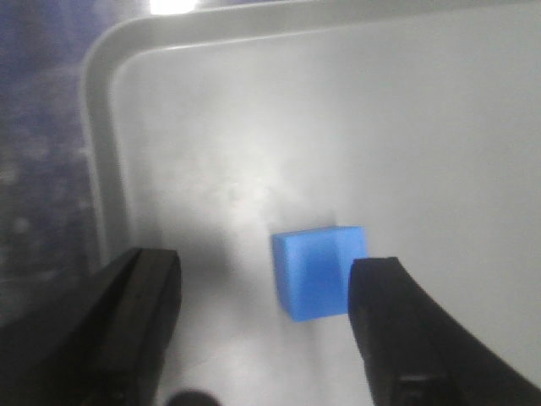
Prompt: Quick sanity check: the point at column 412, row 90 more than 5 inches out from the camera?
Response: Yep

Prompt: Quick sanity check: the point at column 312, row 359 more than 4 inches out from the camera?
Response: Yep

Prompt: Quick sanity check: the point at column 385, row 372 more than 6 inches out from the camera?
Response: Nope

Prompt: Quick sanity check: the point at column 458, row 96 more than 11 inches out from the camera?
Response: Nope

Prompt: Quick sanity check: the point at column 14, row 200 more than 6 inches out from the camera?
Response: Yep

